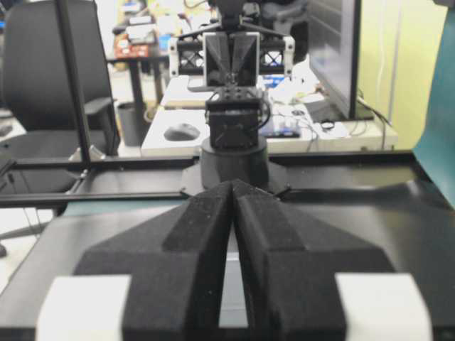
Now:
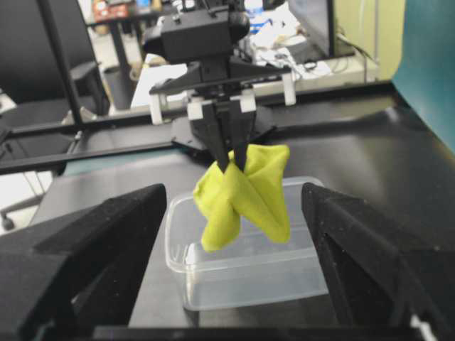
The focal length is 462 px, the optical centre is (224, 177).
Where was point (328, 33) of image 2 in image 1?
[350, 95]
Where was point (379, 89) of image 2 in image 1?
[399, 158]
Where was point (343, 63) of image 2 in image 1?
[361, 127]
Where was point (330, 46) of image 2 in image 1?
[350, 109]
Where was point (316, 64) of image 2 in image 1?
[333, 124]
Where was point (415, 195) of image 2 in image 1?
[436, 280]
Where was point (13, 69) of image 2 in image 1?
[28, 97]
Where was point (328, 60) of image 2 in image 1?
[346, 122]
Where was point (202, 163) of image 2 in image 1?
hidden
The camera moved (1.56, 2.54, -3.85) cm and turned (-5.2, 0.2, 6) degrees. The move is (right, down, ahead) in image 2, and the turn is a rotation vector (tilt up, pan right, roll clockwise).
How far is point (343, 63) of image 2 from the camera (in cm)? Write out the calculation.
In image 1: (361, 127)
Lens distortion: small
Corrected for the turn = (361, 127) rotated by (5.2, -0.2, -6) degrees = (353, 70)
Shift in x = 353 - 343 = 10 px
Pixels from centre = 353 - 224 = 129 px
Depth = (focal length · move right - pixels from centre · move ahead) / shift = (462 · 1.56 - 129 · (-3.85)) / 10 = (720.72 - (-496.65)) / 10 = 1217.37 / 10 = 121.7 cm
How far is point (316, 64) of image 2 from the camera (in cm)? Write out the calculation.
In image 1: (333, 124)
Lens distortion: small
Corrected for the turn = (333, 124) rotated by (5.2, -0.2, -6) degrees = (325, 70)
Shift in x = 325 - 316 = 9 px, too small to triangulate
Depth by eye ≈ 123.8 cm
